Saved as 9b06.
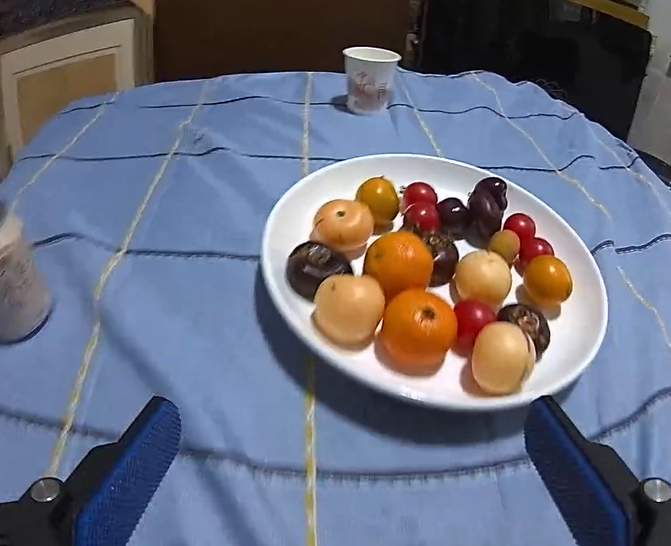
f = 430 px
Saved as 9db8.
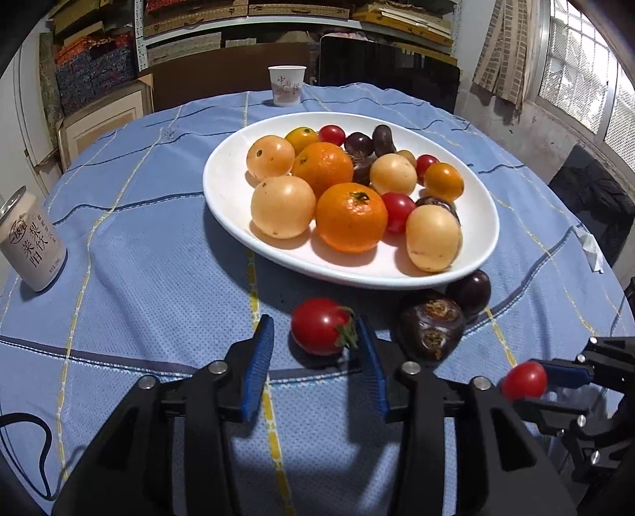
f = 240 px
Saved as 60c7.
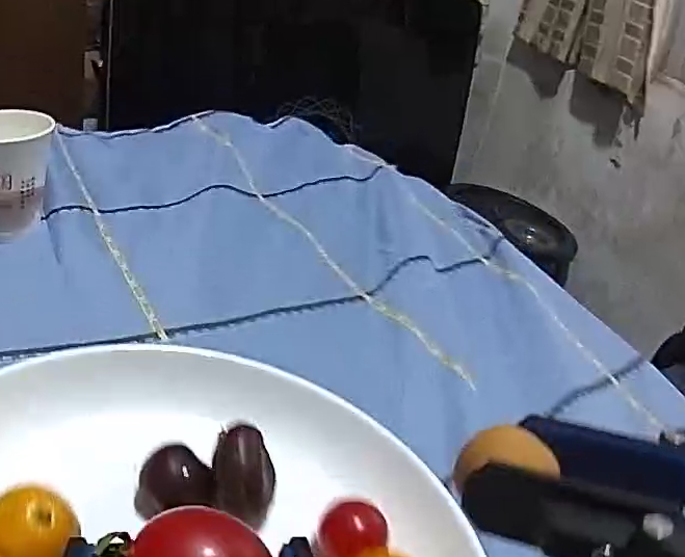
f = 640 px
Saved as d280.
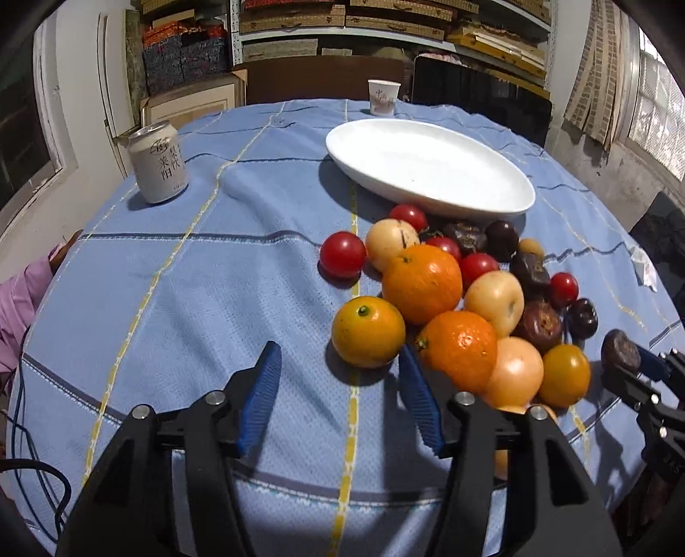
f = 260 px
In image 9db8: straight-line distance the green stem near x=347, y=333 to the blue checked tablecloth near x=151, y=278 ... 134mm
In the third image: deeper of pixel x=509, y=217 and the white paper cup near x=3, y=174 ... pixel x=509, y=217
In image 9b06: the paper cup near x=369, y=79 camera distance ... 503mm
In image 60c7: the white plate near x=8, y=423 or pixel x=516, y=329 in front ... the white plate near x=8, y=423
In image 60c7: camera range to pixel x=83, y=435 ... 261mm
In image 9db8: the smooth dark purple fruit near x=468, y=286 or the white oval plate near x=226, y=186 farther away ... the white oval plate
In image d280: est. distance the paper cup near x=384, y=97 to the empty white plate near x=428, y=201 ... 433mm
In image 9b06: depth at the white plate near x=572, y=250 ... 315mm
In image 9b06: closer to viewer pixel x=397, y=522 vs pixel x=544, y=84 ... pixel x=397, y=522
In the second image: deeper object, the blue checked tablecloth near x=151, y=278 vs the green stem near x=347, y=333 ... the blue checked tablecloth
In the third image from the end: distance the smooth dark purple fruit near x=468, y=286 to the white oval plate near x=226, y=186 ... 184mm
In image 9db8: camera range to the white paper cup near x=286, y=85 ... 367mm
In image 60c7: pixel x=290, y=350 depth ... 385mm
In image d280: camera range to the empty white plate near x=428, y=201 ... 192mm
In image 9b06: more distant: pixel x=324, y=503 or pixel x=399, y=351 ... pixel x=399, y=351
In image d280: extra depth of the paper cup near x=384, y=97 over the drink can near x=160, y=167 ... 243mm
